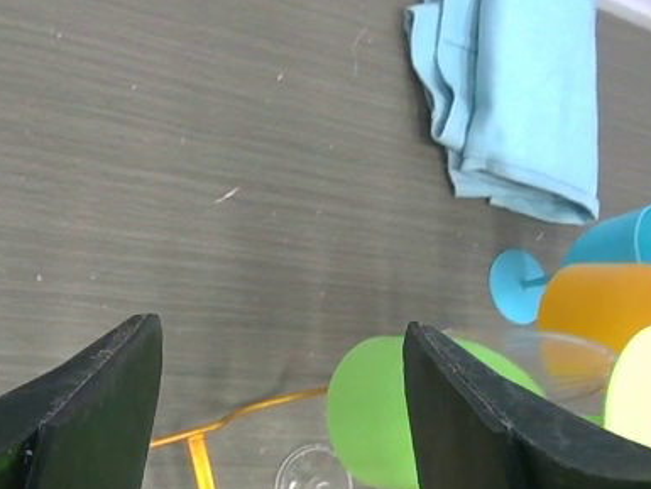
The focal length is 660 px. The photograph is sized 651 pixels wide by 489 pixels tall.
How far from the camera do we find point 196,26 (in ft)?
1.826

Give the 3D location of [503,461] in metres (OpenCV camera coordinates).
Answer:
(0.021, 0.026, 0.081)

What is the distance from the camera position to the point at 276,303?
1.768ft

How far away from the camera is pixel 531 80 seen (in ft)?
2.166

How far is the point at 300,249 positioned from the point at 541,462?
49.0 cm

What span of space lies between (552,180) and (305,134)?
0.811 feet

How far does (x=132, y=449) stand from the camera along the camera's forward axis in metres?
0.118

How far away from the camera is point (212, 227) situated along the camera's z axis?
52.5cm

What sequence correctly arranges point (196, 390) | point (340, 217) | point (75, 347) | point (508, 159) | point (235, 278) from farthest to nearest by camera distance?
point (508, 159)
point (340, 217)
point (235, 278)
point (196, 390)
point (75, 347)

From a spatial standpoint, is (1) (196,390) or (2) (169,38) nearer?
(1) (196,390)

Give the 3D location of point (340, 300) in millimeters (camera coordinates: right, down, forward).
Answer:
(13, 48, 569)

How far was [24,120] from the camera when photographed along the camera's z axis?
0.471 metres

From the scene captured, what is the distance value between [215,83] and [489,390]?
49.3cm

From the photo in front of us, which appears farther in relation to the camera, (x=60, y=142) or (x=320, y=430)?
(x=320, y=430)

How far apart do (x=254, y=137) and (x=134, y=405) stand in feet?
1.506

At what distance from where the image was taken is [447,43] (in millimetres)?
661

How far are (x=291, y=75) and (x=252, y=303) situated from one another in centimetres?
21.0

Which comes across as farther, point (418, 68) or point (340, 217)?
point (418, 68)

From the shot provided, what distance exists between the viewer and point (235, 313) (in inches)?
20.45

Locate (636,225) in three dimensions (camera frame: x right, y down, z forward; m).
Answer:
(0.238, -0.014, 0.518)

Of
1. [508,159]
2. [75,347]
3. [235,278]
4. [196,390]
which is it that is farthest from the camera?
[508,159]

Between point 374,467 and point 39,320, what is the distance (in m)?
0.260

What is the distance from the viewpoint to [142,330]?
13.1 cm
